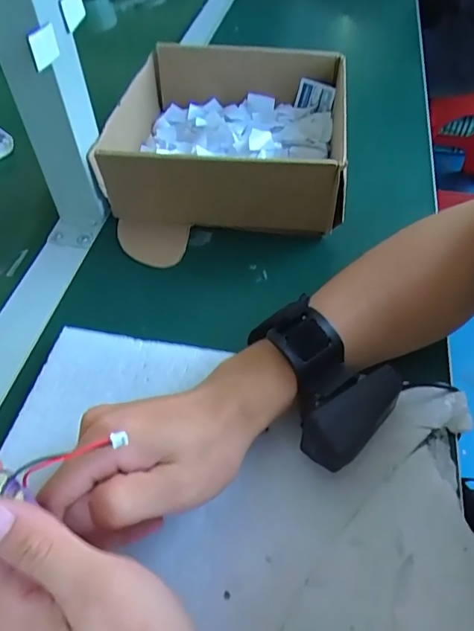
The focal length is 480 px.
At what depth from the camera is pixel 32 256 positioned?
0.42 m

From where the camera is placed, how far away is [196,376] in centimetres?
32.7

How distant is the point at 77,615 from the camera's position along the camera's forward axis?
170mm

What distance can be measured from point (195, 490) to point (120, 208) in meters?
0.28

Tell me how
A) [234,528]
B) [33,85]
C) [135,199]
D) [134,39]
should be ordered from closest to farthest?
[234,528]
[33,85]
[135,199]
[134,39]

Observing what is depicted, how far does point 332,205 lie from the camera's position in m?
0.40

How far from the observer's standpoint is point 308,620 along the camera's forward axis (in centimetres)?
23.8

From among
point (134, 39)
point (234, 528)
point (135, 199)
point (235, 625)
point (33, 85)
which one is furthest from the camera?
point (134, 39)

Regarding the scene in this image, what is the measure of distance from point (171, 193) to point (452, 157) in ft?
5.49

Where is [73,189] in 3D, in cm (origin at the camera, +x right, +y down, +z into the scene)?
(-14.1, -10.9, 41.4)

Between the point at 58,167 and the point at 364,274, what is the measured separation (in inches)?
10.54

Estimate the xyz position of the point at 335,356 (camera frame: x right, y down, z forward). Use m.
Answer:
(0.058, 0.024, 0.283)

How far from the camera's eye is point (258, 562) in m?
0.26

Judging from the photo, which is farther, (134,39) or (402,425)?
(134,39)

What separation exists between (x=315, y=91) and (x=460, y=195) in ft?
3.47

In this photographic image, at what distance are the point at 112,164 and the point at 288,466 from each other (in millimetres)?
268

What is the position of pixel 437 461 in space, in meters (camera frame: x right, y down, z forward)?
(0.119, 0.087, 0.284)

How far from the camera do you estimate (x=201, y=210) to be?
1.368 feet

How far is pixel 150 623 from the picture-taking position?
0.571 ft

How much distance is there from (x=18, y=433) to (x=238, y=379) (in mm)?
147

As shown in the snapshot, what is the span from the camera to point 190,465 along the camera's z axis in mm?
224

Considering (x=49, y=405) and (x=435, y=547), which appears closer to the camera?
(x=435, y=547)

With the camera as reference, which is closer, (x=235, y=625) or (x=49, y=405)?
(x=235, y=625)
